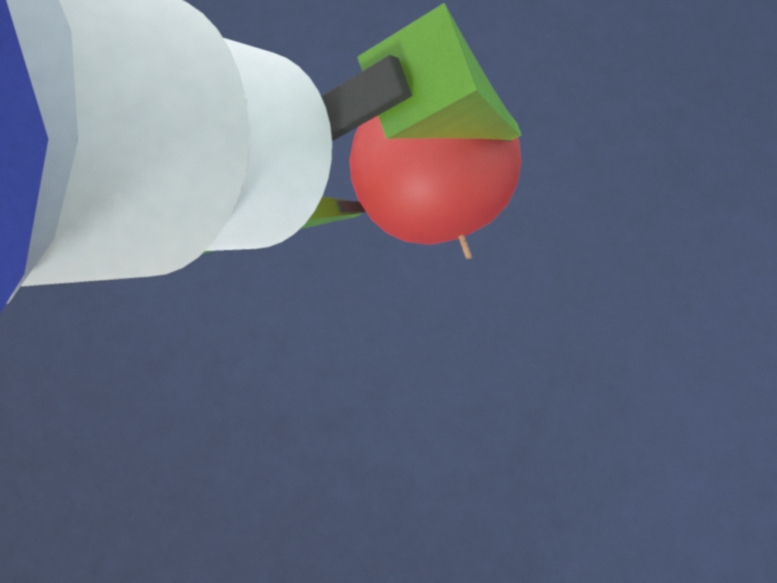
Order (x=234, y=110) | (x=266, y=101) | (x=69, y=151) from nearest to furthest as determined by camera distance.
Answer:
(x=69, y=151), (x=234, y=110), (x=266, y=101)

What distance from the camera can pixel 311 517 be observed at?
1239mm

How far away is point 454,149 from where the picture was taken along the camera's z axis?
0.297m

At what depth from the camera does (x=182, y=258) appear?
0.181 meters

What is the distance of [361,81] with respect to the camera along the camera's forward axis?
21.2cm

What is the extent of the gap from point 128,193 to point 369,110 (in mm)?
82

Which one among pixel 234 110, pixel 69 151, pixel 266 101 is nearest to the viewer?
pixel 69 151

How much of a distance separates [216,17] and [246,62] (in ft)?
5.530

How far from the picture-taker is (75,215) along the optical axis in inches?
5.63

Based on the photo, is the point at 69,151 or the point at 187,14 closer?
the point at 69,151

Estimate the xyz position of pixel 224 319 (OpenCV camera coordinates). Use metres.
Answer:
(-0.295, 0.050, 1.401)

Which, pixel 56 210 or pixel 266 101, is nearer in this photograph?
pixel 56 210

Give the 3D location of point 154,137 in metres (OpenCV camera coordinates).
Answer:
(-0.045, -0.030, 0.151)

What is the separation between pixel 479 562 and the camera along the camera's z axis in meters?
1.204

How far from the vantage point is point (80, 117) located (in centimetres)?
13.6

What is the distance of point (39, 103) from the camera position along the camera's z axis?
0.404 feet

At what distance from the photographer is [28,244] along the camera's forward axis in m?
0.116

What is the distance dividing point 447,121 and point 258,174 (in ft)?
0.214

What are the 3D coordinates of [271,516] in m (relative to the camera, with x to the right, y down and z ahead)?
(-0.187, 0.358, 1.240)

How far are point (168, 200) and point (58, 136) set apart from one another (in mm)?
35

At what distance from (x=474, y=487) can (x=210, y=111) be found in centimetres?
116.2

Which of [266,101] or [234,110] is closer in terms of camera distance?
[234,110]

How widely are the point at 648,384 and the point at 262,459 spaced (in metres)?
0.665
